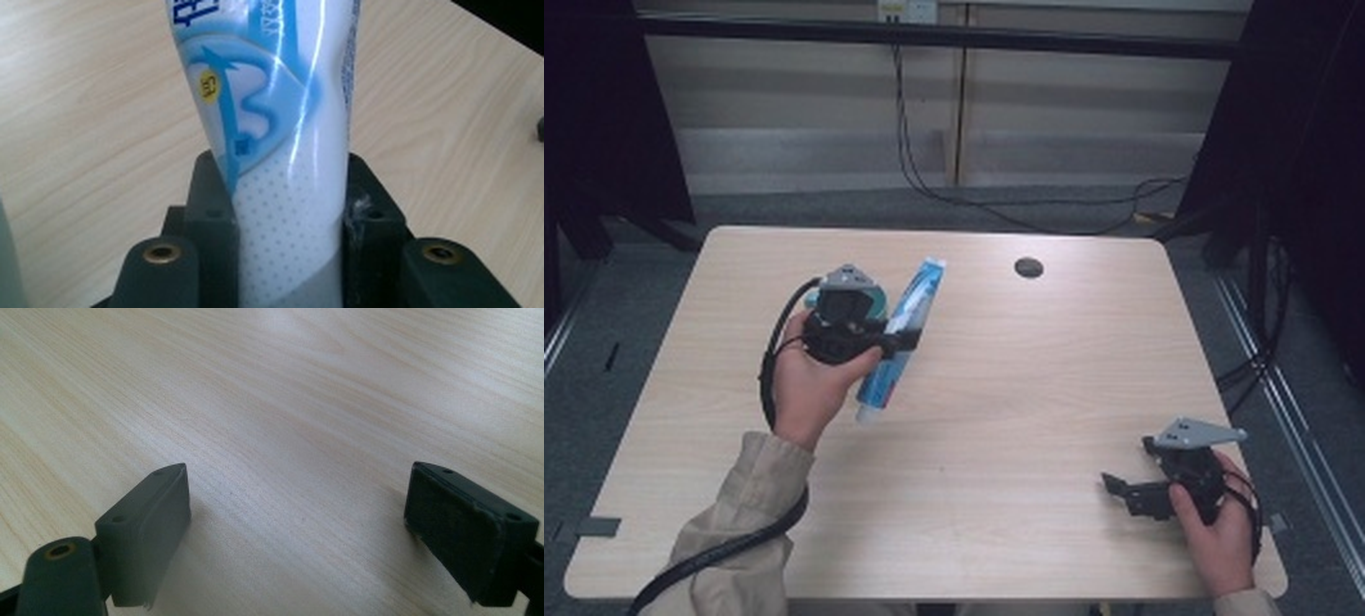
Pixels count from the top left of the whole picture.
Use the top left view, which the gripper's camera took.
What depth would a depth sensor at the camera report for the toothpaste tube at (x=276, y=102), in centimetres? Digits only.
8.1
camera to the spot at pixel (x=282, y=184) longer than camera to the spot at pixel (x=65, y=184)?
No.
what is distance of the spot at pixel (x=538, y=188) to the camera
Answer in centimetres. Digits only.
35.0
